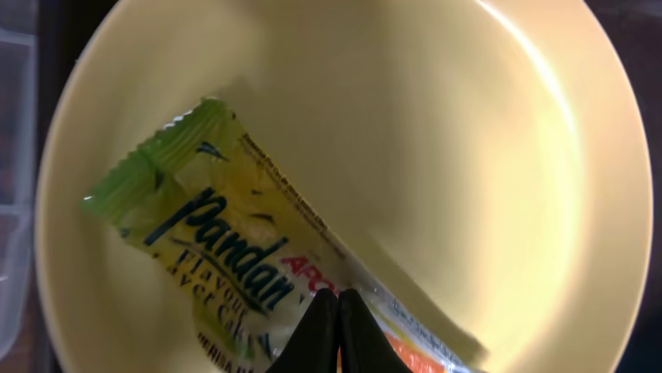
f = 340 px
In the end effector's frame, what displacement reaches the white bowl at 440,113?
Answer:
right by 1.5 in, up by 1.7 in, forward by 1.8 in
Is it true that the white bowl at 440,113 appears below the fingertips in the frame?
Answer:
no
